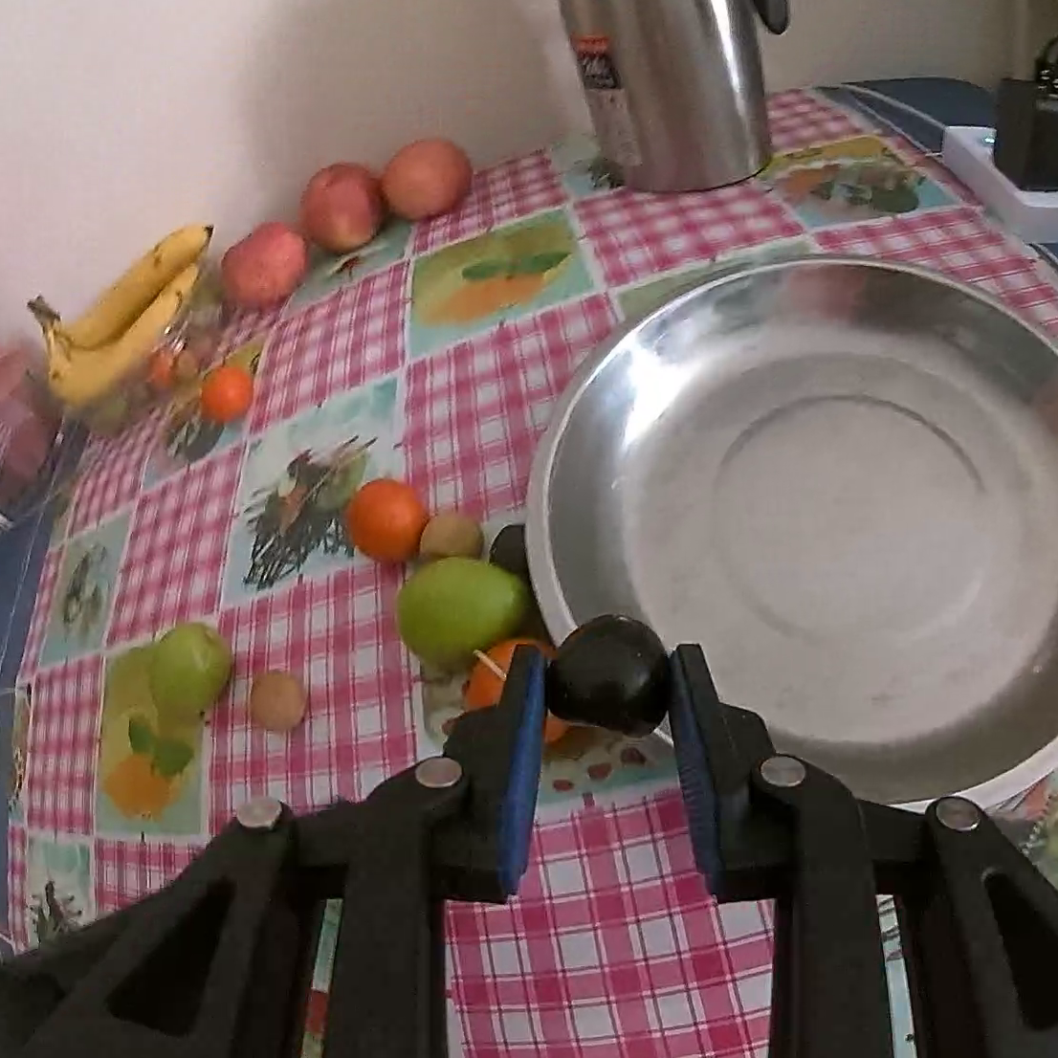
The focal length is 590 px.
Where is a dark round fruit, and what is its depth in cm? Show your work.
Location: (611, 685)
Endpoints: (598, 727), (624, 616)
Apparent size = √((624 − 598)² + (727 − 616)²) = 114 px
True size ≈ 2.3 cm
Distance from the camera = focal length × true size ÷ apparent size = 590 × 2.3 ÷ 114 = 11.9 cm
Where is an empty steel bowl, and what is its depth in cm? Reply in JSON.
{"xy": [844, 525], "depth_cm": 20.5}
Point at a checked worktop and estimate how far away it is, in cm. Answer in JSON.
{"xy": [633, 927], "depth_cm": 14.8}
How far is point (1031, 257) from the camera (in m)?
0.249
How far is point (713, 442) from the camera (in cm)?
23.6
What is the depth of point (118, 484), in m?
0.352
